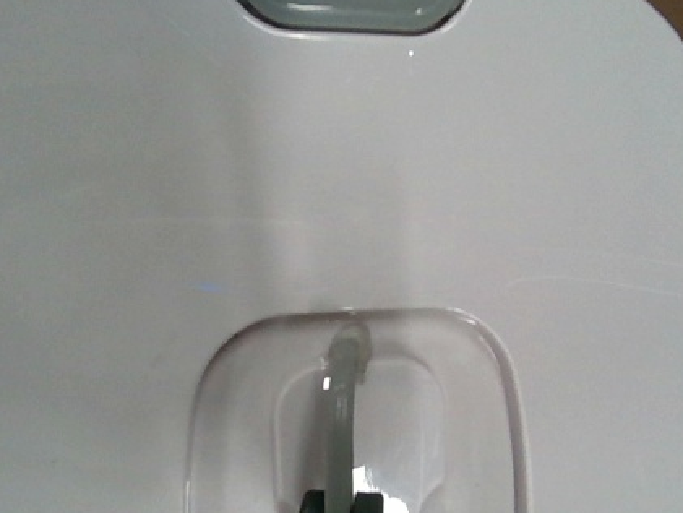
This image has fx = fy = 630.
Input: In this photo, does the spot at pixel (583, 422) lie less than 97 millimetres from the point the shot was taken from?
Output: nope
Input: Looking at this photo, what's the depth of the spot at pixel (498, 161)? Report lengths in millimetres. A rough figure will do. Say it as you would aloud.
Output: one hundred seventy-four millimetres
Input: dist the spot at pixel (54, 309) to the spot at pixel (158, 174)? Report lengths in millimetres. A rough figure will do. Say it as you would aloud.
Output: forty-three millimetres
